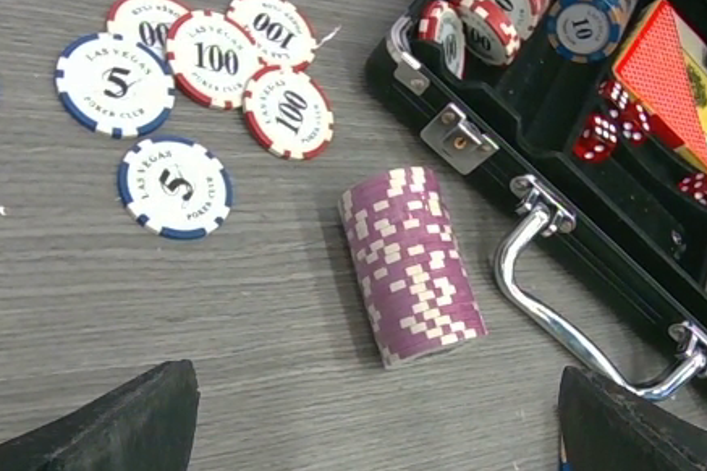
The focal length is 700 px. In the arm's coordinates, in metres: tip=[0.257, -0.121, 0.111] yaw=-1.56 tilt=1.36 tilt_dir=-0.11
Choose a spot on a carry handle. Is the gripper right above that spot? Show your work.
Carry handle: at (547, 219)
Where the gripper would land: (226, 466)
Error right in the picture ≈ 0.119 m
Error up in the picture ≈ 0.111 m
Picture right, in the arm's axes = (cos(yaw), sin(yaw)) = (cos(-1.56), sin(-1.56)) = (0.011, -1.000)
Picture up, in the arm's axes = (-sin(yaw), cos(yaw)) = (1.000, 0.011)
Move = error right × picture right + error up × picture up = 0.119 × (0.011, -1.000) + 0.111 × (1.000, 0.011) = (0.112, -0.118) m
New position = tip + move = (0.257, -0.121) + (0.112, -0.118) = (0.369, -0.239) m
Length of the move = √(0.112² + (-0.118)²) = 0.163 m
Lined up (within 0.02 m)? 0.163 ≥ 0.02, so no
